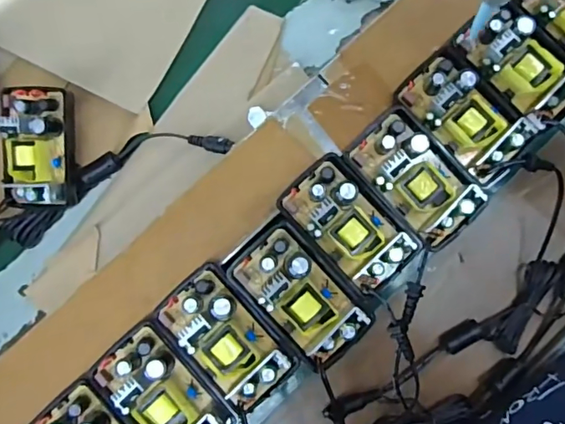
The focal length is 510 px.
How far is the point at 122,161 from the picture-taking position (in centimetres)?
36.7

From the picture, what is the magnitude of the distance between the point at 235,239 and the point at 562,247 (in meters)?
0.238

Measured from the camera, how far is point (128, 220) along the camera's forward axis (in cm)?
36.2

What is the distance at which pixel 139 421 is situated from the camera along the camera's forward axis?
0.939 feet

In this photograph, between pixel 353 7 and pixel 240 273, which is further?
pixel 353 7

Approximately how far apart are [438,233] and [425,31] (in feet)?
0.427

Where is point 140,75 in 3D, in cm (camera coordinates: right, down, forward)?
(-10.3, -10.1, 38.1)

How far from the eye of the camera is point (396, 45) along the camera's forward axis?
32.0 centimetres

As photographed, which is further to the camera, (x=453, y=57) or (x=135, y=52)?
(x=135, y=52)

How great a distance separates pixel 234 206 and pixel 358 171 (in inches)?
3.18

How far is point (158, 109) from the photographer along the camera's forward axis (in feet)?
1.219

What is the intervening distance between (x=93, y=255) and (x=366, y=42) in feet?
0.766

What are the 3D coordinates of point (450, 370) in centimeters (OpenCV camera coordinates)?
(12.0, 11.2, 35.0)

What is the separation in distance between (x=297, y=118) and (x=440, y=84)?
0.089 meters

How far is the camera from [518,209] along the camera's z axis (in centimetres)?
36.4

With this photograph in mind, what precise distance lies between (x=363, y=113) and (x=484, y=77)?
7.7cm

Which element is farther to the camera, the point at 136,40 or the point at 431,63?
the point at 136,40

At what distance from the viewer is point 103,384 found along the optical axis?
29.6cm

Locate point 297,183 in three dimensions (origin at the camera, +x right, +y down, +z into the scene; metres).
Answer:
(0.010, -0.017, 0.308)

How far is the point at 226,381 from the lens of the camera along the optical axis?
29.2 cm

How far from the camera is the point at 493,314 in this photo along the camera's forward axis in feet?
1.137
